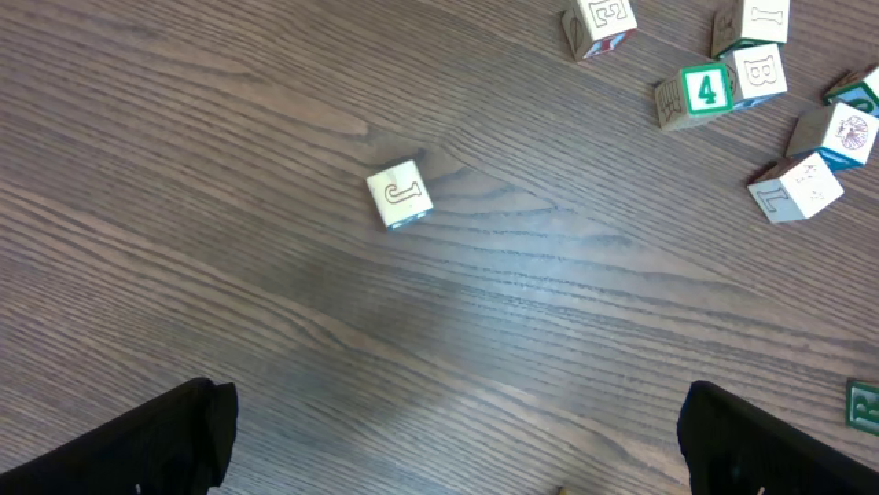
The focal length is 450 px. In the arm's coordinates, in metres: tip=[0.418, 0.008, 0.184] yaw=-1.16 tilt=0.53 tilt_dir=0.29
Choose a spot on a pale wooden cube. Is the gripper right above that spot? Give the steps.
Pale wooden cube: at (398, 190)
Going straight down, the gripper lands at: (417, 321)
Offset right in the picture ~ -0.012 m
Offset up in the picture ~ 0.077 m
Picture right, in the arm's axes = (cos(yaw), sin(yaw)) = (cos(-1.16), sin(-1.16)) = (0.399, -0.917)
Picture up, in the arm's axes = (-sin(yaw), cos(yaw)) = (0.917, 0.399)
Move = offset right * picture right + offset up * picture up = -0.012 * (0.399, -0.917) + 0.077 * (0.917, 0.399) = (0.066, 0.042) m
Goal = tip + move = (0.418, 0.008) + (0.066, 0.042) = (0.484, 0.050) m
Distance to move = sqrt(0.066**2 + 0.042**2) = 0.078 m
Lined up (within 0.02 m)? 0.078 >= 0.02, so no
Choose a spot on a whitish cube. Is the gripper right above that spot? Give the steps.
Whitish cube: at (758, 81)
Going straight down, the gripper lands at: (417, 321)
Offset right in the picture ~ 0.205 m
Offset up in the picture ~ 0.148 m
Picture right, in the arm's axes = (cos(yaw), sin(yaw)) = (cos(-1.16), sin(-1.16)) = (0.399, -0.917)
Picture up, in the arm's axes = (-sin(yaw), cos(yaw)) = (0.917, 0.399)
Move = offset right * picture right + offset up * picture up = 0.205 * (0.399, -0.917) + 0.148 * (0.917, 0.399) = (0.218, -0.129) m
Goal = tip + move = (0.418, 0.008) + (0.218, -0.129) = (0.636, -0.121) m
Distance to move = sqrt(0.218**2 + (-0.129)**2) = 0.253 m
Lined up (within 0.02 m)? 0.253 >= 0.02, so no
